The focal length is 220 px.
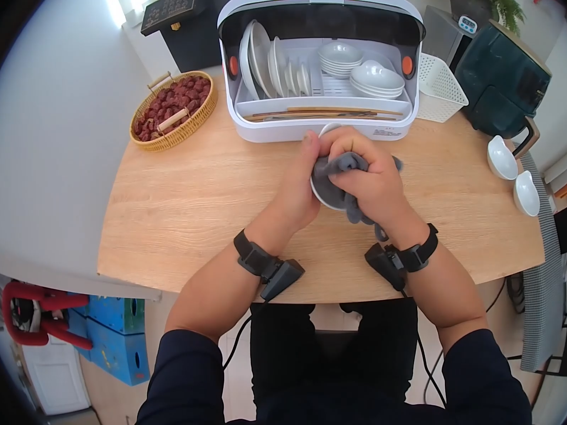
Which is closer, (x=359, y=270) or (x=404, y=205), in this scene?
(x=404, y=205)

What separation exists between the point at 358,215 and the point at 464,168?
35.0cm

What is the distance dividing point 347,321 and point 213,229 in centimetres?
89.3

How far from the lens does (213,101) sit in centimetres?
48.3

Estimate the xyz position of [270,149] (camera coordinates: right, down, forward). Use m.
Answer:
(-0.028, -0.129, 0.434)

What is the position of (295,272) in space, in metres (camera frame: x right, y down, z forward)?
(0.016, 0.083, 0.294)

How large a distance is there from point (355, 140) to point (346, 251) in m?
0.188

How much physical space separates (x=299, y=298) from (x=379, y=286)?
0.129 m

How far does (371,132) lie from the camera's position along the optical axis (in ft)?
1.184

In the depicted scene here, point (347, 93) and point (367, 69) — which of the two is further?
point (347, 93)

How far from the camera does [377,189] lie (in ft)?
0.692

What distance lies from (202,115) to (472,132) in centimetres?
69.0

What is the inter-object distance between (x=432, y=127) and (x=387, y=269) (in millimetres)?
371

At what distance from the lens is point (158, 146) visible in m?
0.454

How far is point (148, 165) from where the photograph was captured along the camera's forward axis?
0.465 meters

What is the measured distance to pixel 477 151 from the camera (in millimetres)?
364

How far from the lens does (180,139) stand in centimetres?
47.0

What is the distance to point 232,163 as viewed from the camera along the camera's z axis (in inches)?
17.01

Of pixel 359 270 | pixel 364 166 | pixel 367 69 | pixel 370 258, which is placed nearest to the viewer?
pixel 364 166

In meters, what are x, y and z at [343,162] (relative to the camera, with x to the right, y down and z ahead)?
(0.059, -0.051, 0.208)

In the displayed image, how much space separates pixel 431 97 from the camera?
336 millimetres

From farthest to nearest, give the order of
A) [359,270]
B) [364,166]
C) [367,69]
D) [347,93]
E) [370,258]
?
[347,93]
[367,69]
[359,270]
[370,258]
[364,166]
